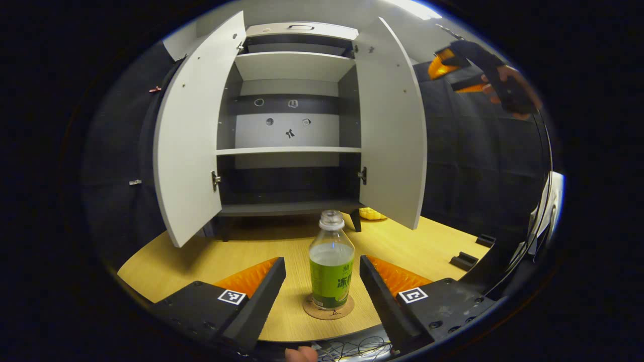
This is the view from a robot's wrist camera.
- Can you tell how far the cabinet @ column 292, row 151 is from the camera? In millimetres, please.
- 463mm.
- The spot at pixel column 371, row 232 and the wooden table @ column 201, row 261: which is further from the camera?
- The spot at pixel column 371, row 232.
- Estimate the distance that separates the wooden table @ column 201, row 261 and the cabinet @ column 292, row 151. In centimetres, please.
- 47cm.
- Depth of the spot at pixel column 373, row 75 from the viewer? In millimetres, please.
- 384mm.
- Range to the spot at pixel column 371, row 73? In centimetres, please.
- 39cm.
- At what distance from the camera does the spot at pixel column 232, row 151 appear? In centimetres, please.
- 41cm.
